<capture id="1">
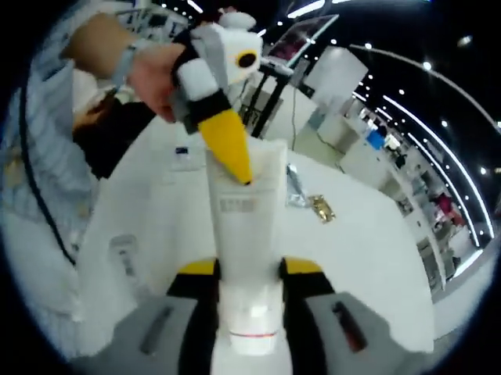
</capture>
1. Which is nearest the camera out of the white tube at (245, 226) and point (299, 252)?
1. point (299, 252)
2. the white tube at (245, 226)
2. the white tube at (245, 226)
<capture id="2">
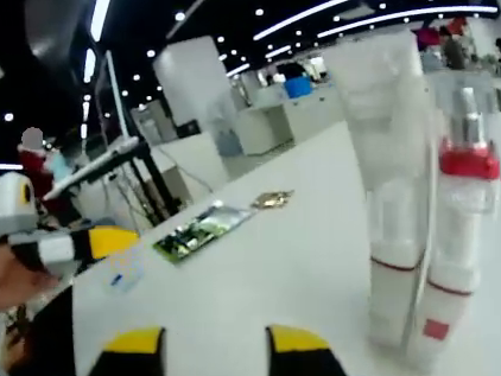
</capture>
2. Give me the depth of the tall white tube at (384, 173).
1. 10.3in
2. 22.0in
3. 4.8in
3. 4.8in
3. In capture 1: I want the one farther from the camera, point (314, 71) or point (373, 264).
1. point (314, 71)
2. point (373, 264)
1. point (314, 71)
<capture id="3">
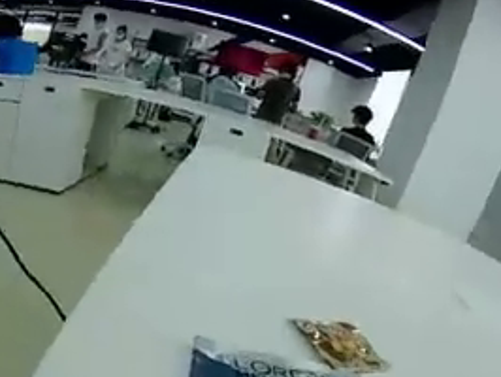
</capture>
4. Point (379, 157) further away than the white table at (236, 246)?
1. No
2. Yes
2. Yes
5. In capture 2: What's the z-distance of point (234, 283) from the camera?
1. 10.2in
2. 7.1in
1. 10.2in
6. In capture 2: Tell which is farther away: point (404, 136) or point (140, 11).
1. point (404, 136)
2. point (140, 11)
2. point (140, 11)
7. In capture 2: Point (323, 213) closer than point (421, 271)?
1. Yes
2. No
2. No
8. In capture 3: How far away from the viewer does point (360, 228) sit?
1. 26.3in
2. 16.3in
1. 26.3in
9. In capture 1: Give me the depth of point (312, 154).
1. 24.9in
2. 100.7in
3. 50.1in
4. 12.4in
2. 100.7in
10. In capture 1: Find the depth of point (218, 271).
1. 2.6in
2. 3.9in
2. 3.9in
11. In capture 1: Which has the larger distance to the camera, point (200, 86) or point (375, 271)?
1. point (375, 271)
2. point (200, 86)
1. point (375, 271)
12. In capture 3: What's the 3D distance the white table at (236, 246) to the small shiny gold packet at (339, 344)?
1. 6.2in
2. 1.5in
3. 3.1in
1. 6.2in
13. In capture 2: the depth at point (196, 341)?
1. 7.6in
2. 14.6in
1. 7.6in
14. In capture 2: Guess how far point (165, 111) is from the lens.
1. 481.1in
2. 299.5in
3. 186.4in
3. 186.4in
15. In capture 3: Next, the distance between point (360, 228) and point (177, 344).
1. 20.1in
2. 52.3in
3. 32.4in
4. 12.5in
1. 20.1in
